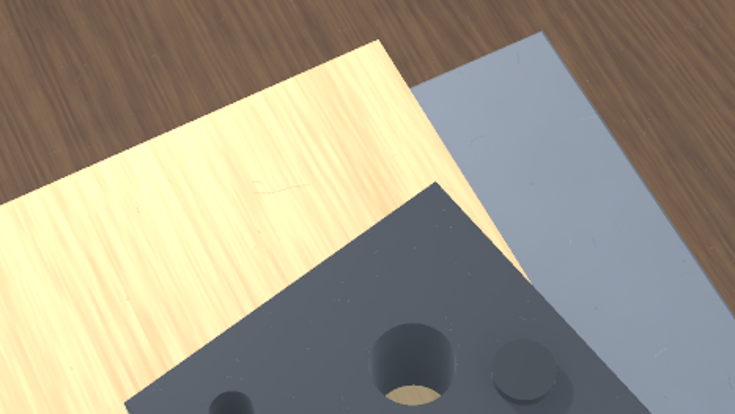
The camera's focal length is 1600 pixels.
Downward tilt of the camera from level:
62 degrees
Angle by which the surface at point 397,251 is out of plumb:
90 degrees
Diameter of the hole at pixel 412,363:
40 mm
